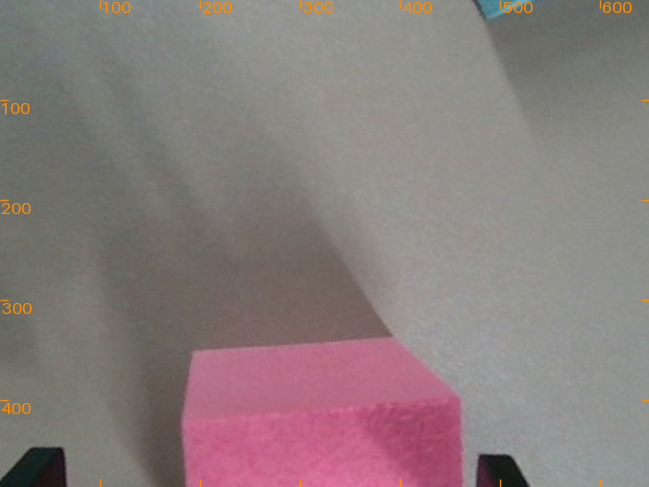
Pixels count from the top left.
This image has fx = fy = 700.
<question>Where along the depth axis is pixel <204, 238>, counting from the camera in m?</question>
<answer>0.201 m.</answer>
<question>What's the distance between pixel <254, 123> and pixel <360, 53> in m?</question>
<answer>0.037 m.</answer>
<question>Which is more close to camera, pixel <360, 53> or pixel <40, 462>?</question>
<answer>Pixel <40, 462>.</answer>
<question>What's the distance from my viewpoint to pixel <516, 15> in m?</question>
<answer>0.206 m.</answer>
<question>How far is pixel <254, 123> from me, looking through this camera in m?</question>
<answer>0.199 m.</answer>
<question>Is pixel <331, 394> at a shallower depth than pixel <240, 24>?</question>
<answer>Yes.</answer>
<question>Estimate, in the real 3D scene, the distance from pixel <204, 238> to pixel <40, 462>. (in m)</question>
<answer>0.079 m.</answer>
